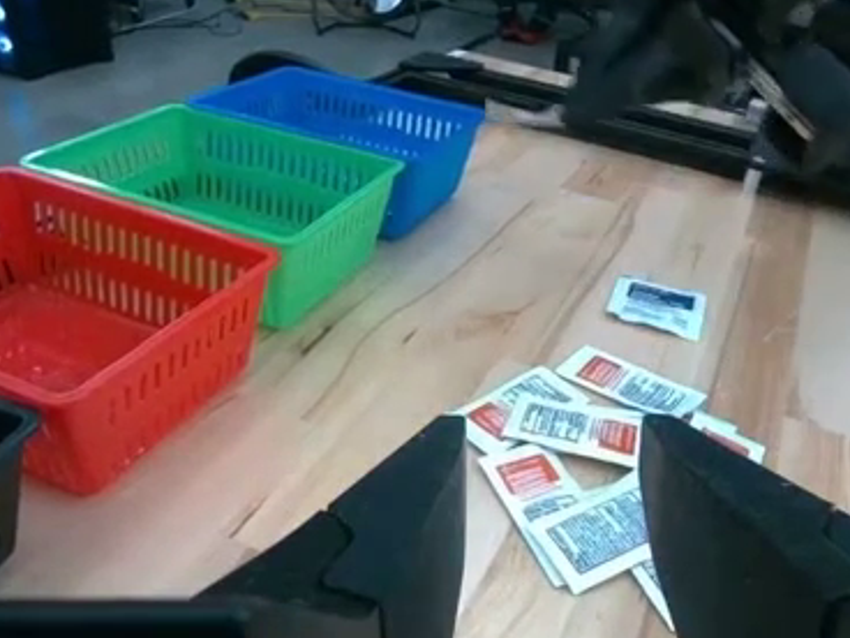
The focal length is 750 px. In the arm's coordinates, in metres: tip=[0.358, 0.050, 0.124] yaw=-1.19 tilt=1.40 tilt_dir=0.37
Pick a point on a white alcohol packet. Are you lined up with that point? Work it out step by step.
White alcohol packet: at (594, 371)
Spot straight below the gripper: below the picture
Offset right in the picture ≈ 0.049 m
Offset up in the picture ≈ 0.212 m
Picture right, in the arm's axes = (cos(yaw), sin(yaw)) = (cos(-1.19), sin(-1.19)) = (0.372, -0.928)
Picture up, in the arm's axes = (-sin(yaw), cos(yaw)) = (0.928, 0.372)
Move = offset right × picture right + offset up × picture up = 0.049 × (0.372, -0.928) + 0.212 × (0.928, 0.372) = (0.215, 0.033) m
Target = tip + move = (0.358, 0.050) + (0.215, 0.033) = (0.573, 0.083) m
Distance to move = √(0.215² + 0.033²) = 0.218 m
Lined up (within 0.02 m)? 0.218 ≥ 0.02, so no
